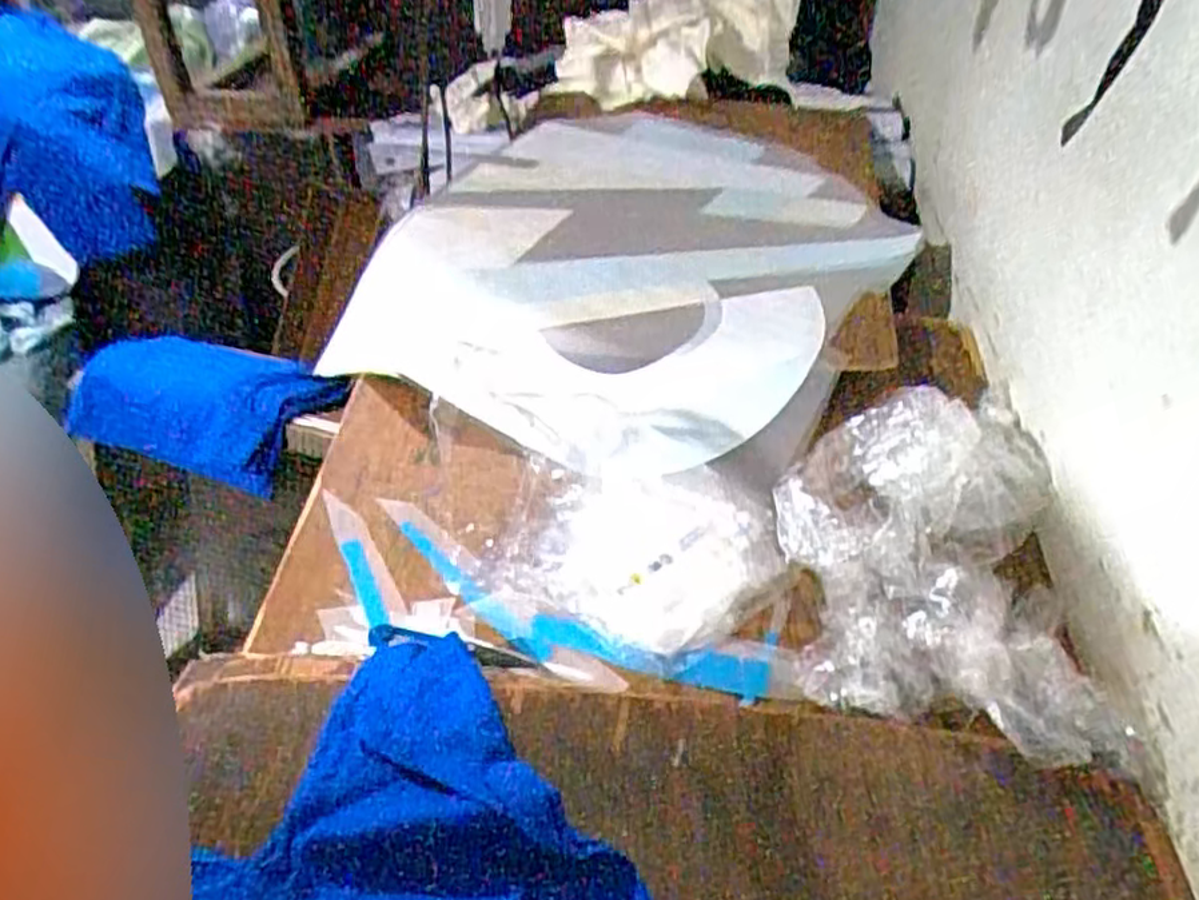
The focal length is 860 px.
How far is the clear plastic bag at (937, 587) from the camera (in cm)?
61.0
